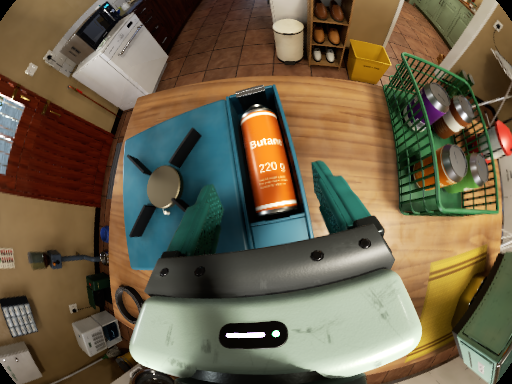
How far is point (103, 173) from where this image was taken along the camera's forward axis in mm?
1567

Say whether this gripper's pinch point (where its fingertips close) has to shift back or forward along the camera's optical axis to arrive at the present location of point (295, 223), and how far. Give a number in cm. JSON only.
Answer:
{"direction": "forward", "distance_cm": 9.5}

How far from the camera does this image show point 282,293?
0.051 m

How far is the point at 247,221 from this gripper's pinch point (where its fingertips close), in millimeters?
114

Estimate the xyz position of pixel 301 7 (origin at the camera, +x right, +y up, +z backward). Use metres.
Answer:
(0.364, 1.476, -0.924)

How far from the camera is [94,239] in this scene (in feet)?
4.708

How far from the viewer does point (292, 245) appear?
0.212 feet

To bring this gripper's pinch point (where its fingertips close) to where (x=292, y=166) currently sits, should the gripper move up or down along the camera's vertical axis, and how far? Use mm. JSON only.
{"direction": "up", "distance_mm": 38}

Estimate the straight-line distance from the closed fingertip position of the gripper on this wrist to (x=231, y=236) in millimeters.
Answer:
130

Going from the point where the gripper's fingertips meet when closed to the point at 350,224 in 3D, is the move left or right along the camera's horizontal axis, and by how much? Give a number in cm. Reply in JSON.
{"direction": "right", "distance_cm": 3.6}

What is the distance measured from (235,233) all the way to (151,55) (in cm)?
205.9

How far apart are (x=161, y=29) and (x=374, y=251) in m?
2.617

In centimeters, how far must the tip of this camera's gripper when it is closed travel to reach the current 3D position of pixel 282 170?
11.6

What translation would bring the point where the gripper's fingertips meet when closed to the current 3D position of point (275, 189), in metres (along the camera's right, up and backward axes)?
(0.020, 0.000, -0.100)

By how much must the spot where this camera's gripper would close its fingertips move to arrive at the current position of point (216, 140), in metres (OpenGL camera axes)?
(-0.070, 0.078, -0.130)

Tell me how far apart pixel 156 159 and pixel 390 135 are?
46.6 centimetres

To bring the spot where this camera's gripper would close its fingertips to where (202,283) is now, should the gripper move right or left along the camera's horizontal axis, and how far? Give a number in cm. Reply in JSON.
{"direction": "left", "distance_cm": 2.6}

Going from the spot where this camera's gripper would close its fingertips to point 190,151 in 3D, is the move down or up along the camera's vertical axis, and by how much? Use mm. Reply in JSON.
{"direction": "up", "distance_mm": 63}

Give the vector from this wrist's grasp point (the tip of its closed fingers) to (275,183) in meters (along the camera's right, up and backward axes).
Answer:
(0.020, 0.008, -0.101)

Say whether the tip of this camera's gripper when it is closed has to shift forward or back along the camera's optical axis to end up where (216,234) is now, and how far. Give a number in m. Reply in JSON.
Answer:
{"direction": "back", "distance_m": 0.022}
